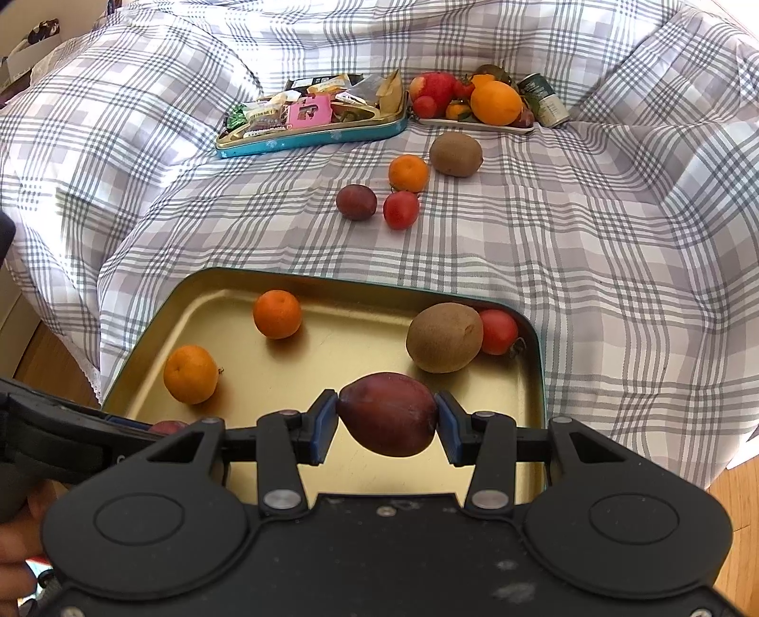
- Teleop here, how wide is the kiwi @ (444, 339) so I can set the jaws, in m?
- 0.053 m
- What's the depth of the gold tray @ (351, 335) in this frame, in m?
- 0.280 m
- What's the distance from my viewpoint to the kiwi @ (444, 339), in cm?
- 23.1 cm
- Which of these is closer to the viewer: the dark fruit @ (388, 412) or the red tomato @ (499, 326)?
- the dark fruit
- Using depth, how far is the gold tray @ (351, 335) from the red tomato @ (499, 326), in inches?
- 4.5 in
